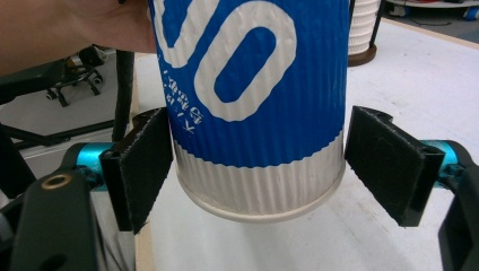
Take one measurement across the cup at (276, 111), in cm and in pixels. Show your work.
True span ≈ 6.4 cm
Opposite edges: (168, 111), (343, 111)
Apparent span = 343 − 168 = 175 px
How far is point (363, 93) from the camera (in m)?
0.314
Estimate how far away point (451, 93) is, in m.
0.295
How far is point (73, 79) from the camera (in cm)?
178.2
